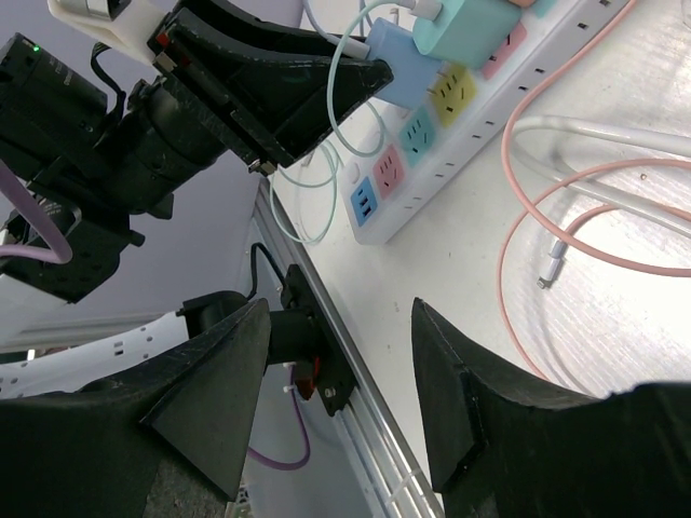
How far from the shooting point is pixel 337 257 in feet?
1.598

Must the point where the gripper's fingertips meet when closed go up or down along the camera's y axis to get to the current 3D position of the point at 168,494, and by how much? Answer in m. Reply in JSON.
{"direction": "down", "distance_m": 0.023}

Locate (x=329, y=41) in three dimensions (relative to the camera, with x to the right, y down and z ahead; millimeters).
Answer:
(-15, -131, 257)

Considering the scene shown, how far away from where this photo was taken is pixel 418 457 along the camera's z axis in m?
0.363

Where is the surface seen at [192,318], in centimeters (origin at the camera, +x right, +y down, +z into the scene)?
(-17.0, 6.5, 44.5)

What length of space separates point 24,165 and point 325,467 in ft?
1.429

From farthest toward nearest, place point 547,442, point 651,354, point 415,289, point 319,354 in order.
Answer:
point 319,354, point 415,289, point 651,354, point 547,442

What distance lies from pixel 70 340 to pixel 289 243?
1.393 feet

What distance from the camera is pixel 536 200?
0.839 feet

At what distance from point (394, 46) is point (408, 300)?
20.5cm

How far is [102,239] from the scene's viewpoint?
288 mm

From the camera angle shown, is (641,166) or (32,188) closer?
(641,166)

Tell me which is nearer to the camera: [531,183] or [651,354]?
[651,354]

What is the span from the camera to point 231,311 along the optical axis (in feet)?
1.489

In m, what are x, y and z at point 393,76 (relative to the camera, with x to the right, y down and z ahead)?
(0.024, -0.109, 0.256)

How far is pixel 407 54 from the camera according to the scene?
25.2 centimetres

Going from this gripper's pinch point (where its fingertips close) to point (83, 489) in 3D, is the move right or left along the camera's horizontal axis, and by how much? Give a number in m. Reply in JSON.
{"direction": "left", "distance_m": 0.030}

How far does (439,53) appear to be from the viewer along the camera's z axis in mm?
239

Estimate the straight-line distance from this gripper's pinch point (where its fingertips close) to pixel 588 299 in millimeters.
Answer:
157

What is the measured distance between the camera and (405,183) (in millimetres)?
323

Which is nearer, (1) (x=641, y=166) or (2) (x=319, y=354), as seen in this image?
(1) (x=641, y=166)

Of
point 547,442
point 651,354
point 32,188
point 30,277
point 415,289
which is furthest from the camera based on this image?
point 415,289

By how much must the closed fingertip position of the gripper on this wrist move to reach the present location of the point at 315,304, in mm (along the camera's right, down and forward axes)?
(-41, 40, 364)

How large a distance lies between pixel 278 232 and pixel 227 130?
396mm

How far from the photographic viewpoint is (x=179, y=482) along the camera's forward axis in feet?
0.248

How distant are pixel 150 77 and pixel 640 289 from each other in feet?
1.911

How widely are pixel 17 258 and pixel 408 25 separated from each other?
350mm
